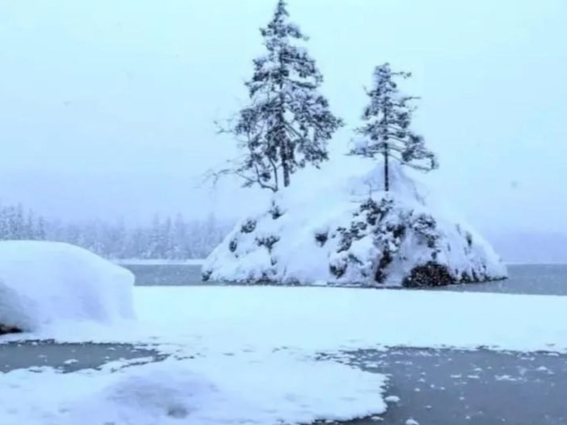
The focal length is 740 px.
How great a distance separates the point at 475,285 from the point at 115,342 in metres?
23.1

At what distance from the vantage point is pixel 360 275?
107 feet

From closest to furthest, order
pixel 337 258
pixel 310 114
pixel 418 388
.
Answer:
pixel 418 388
pixel 337 258
pixel 310 114

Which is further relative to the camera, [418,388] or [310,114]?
[310,114]

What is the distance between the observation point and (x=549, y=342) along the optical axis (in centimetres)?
1078

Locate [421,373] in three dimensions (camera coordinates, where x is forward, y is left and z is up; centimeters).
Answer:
(843, -157, -183)

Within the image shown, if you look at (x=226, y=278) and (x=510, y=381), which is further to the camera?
(x=226, y=278)

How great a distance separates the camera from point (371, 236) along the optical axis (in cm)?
3384

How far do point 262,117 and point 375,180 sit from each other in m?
8.29

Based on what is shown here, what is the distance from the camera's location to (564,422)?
20.0 feet

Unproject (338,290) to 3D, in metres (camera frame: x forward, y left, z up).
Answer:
(23.01, -1.72, -2.43)

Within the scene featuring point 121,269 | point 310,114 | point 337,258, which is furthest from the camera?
point 310,114

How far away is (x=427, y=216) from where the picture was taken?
115 ft

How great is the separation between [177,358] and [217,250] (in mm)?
30961

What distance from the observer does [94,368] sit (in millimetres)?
8636

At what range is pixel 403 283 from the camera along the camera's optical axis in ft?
110

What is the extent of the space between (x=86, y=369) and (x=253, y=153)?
33.9m

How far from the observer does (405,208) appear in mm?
35178

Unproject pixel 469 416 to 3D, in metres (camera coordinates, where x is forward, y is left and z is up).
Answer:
(6.23, -1.57, -1.72)

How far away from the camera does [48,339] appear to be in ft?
37.3

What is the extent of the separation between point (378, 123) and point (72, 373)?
98.1ft

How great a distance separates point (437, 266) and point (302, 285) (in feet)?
21.1

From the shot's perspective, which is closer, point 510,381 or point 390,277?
point 510,381
